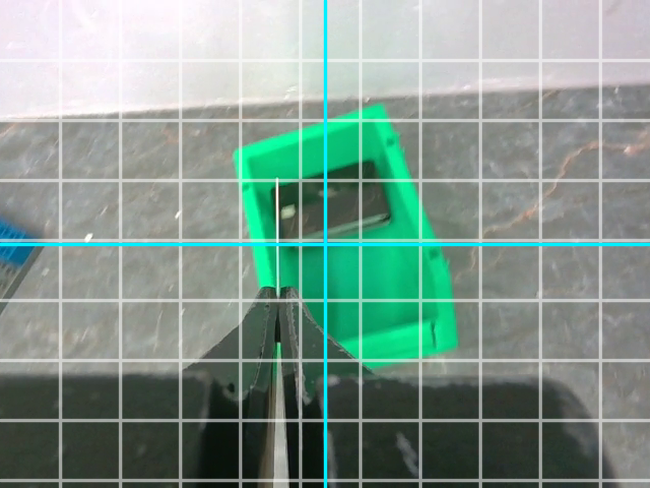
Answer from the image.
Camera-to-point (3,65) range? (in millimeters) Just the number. 415
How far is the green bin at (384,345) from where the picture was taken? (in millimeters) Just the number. 306
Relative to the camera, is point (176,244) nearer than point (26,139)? Yep.
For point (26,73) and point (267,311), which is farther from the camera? point (26,73)
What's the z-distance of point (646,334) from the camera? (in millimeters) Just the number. 331
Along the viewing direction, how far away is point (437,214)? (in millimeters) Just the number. 382
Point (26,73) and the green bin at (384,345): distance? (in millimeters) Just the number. 443
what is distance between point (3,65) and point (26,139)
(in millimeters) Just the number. 89
